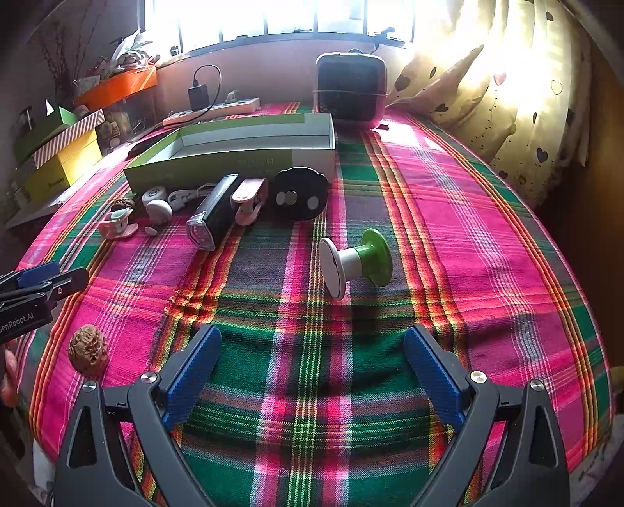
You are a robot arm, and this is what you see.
Estimate depth: the black disc at <299, 193>. 173 mm.
Estimate depth: the point at <199, 449>. 75 mm.
Estimate depth: the black lamp at <213, 213>. 151 mm.
Estimate depth: the black fan heater at <351, 92>. 298 mm.
Estimate depth: the green-and-white spool at <353, 263>. 119 mm.
Estimate depth: the open green-and-white box at <234, 152>. 195 mm.
